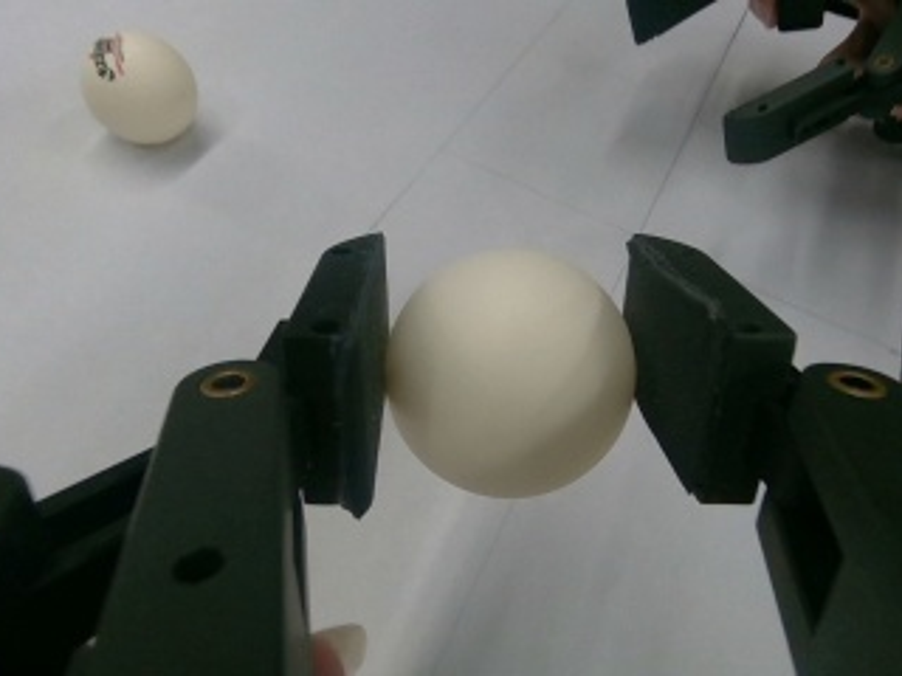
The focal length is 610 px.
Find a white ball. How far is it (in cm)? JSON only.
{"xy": [511, 347], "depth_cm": 9.6}
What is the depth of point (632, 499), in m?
0.19
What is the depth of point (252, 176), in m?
0.24
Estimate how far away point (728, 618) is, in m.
0.17
